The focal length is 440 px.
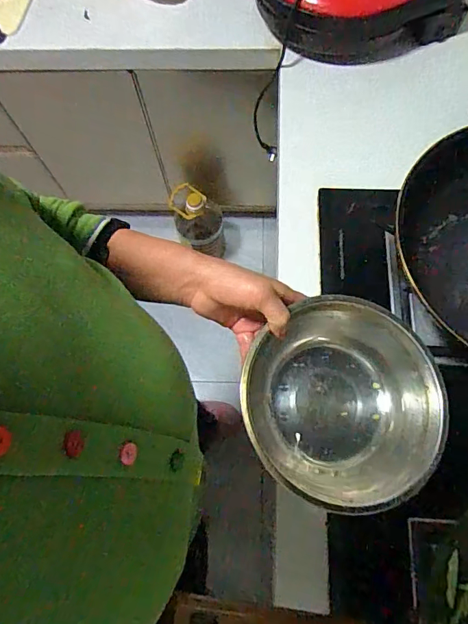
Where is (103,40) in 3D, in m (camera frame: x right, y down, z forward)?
(-0.254, -0.528, 0.825)

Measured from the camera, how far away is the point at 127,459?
10.79 inches

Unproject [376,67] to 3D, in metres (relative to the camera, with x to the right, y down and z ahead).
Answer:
(0.259, -0.447, 0.786)

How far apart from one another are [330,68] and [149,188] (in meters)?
0.778

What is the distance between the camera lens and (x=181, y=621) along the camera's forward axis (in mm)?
382

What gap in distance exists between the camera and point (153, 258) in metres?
0.423

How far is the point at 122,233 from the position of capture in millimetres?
432

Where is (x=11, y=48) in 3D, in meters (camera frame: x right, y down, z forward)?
(-0.426, -0.507, 0.815)

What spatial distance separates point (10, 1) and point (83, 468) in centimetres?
101.2

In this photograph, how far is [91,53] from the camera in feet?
2.709

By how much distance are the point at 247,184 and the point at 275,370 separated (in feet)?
3.234

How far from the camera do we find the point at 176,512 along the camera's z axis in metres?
0.315

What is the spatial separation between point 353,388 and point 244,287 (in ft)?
0.550

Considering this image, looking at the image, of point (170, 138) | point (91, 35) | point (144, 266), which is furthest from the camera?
point (170, 138)

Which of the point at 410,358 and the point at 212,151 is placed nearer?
the point at 410,358

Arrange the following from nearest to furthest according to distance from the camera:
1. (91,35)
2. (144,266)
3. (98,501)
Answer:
(98,501)
(144,266)
(91,35)

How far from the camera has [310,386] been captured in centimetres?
47.6

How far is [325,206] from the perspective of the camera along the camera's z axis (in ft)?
2.393

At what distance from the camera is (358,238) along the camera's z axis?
0.741 meters

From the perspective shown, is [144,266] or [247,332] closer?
[144,266]

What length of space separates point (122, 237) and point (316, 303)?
0.203 meters

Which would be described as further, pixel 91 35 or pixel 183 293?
pixel 91 35

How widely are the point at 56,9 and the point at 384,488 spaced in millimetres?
1036
